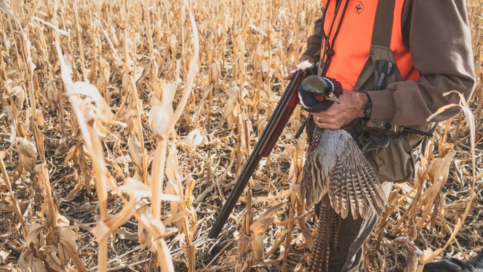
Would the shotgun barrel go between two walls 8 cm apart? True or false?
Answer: True
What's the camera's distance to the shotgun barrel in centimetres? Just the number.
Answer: 138
